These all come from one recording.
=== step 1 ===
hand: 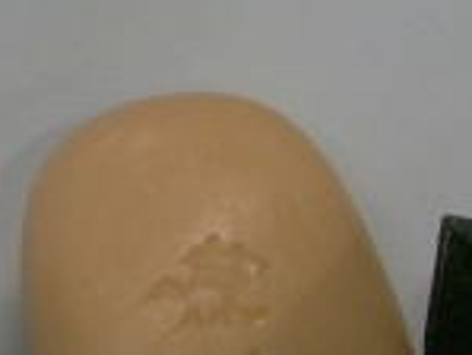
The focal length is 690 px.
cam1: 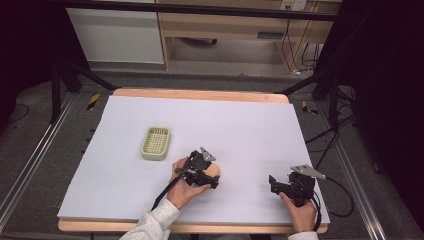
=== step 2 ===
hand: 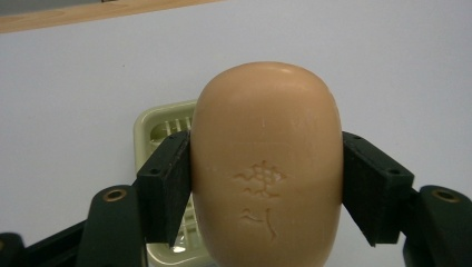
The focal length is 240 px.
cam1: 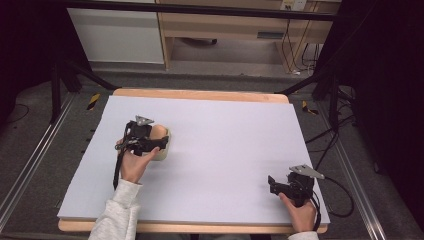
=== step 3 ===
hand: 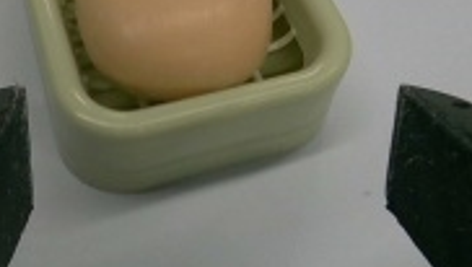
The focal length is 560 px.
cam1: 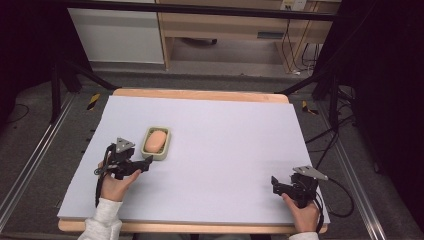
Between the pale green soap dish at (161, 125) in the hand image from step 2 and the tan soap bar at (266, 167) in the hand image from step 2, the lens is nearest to the tan soap bar.
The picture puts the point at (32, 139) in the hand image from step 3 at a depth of 0.17 meters.
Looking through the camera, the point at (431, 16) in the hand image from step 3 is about 0.21 meters away.
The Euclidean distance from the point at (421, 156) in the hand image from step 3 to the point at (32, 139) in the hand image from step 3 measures 0.12 meters.
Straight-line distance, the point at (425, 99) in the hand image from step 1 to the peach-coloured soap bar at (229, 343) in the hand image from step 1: 0.08 meters.
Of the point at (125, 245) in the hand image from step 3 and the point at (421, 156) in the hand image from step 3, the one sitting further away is the point at (125, 245) in the hand image from step 3.
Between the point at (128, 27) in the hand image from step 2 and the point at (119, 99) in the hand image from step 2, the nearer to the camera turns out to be the point at (119, 99) in the hand image from step 2.
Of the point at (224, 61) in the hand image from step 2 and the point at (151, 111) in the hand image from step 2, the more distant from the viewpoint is the point at (224, 61) in the hand image from step 2.
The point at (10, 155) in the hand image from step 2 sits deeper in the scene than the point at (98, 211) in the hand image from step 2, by 0.14 meters.
